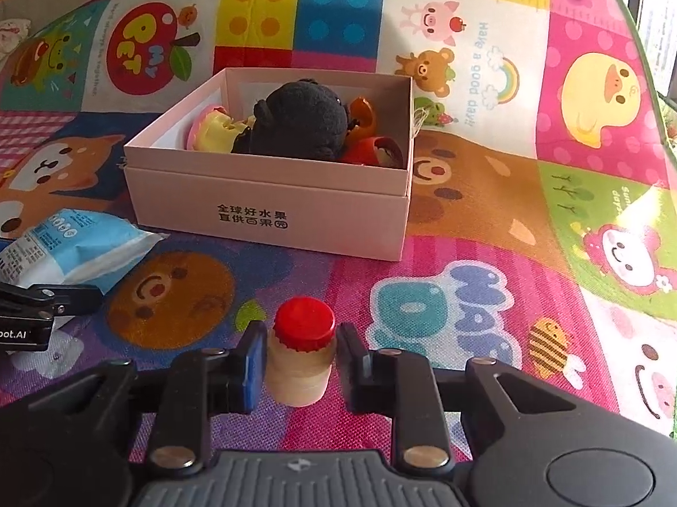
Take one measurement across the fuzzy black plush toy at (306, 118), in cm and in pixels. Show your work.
Physical size ≈ 7.3 cm
Endpoints: (253, 114), (348, 122)
Apparent size = √((348 - 253)² + (122 - 114)²) = 95 px
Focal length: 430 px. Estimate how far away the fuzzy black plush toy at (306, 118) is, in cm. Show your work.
Distance = focal length × physical size / apparent size = 430 × 7.3 / 95 = 33.0 cm
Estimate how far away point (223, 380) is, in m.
0.090
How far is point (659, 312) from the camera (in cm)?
28.5
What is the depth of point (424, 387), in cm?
7.8
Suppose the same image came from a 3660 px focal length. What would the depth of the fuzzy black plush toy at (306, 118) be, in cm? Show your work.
Distance = focal length × physical size / apparent size = 3660 × 7.3 / 95 = 281.2 cm
